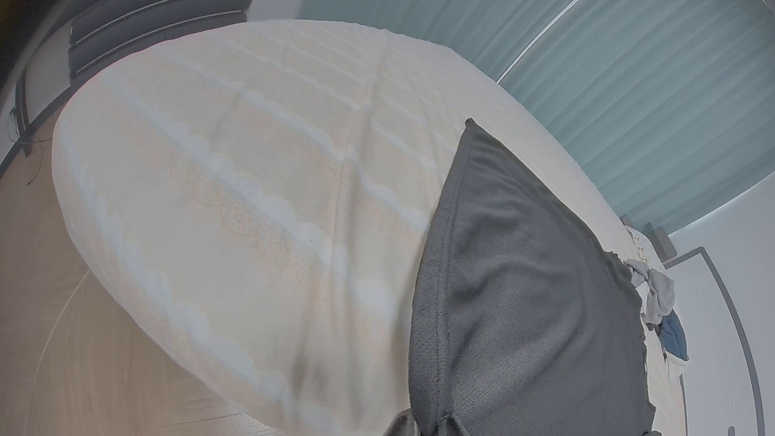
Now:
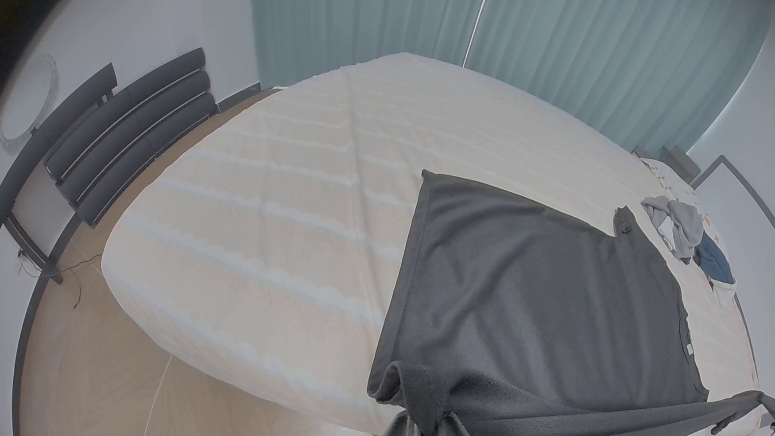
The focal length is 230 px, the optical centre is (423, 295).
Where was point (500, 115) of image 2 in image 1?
[522, 131]
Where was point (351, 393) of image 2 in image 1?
[259, 370]
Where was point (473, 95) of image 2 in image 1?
[501, 105]
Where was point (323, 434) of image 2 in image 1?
[229, 409]
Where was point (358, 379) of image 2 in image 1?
[278, 348]
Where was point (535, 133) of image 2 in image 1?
[549, 160]
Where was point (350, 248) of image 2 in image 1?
[330, 165]
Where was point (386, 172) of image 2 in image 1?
[402, 117]
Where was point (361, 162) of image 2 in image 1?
[377, 98]
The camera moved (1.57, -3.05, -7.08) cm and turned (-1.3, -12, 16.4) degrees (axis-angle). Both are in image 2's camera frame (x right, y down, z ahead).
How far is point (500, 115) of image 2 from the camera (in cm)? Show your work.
In image 1: (522, 131)
Lens distortion: too large to triangulate
Depth by eye ≈ 52.8 cm
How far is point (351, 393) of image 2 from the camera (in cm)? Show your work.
In image 1: (259, 370)
Lens distortion: too large to triangulate
Depth by eye ≈ 17.8 cm
